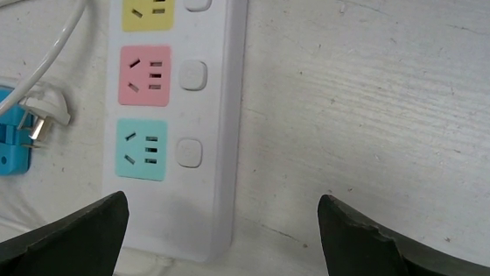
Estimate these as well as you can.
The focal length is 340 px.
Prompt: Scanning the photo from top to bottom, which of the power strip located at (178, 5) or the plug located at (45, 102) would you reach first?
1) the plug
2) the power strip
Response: 2)

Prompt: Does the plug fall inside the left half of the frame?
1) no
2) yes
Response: 2)

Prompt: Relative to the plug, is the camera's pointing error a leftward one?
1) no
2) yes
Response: 1)

